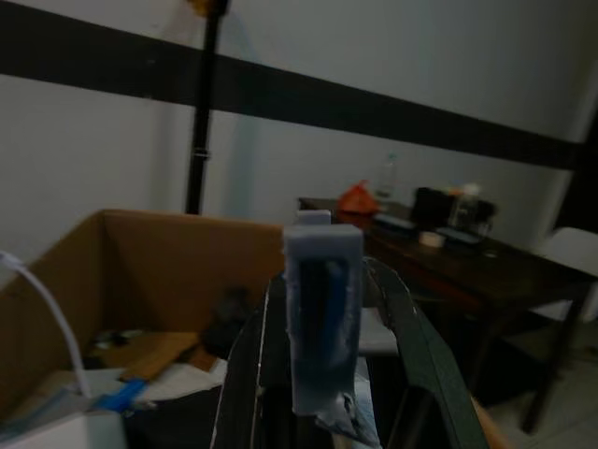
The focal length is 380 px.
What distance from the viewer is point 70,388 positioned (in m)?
0.307

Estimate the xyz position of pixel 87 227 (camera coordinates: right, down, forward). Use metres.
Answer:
(-0.241, 0.010, 0.423)

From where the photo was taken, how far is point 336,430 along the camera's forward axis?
0.229 ft

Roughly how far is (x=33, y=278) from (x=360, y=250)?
33.1 cm

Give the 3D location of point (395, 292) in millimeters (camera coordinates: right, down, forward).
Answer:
(21, 16, 83)

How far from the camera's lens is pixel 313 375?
68mm

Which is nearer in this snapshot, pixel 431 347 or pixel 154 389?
pixel 431 347

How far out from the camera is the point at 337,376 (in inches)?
2.69

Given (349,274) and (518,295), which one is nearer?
(349,274)

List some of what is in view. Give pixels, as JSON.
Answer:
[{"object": "white chair", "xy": [570, 253]}, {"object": "dark desk", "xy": [448, 267]}]

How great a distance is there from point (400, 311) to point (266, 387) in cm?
3.1

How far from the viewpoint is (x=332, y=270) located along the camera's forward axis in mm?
64

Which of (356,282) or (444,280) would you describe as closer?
(356,282)

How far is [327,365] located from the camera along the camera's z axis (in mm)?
68

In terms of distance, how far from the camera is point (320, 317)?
0.066m

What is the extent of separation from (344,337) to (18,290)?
0.338m

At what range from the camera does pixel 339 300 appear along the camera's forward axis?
0.214 ft

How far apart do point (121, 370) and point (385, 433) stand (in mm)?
415
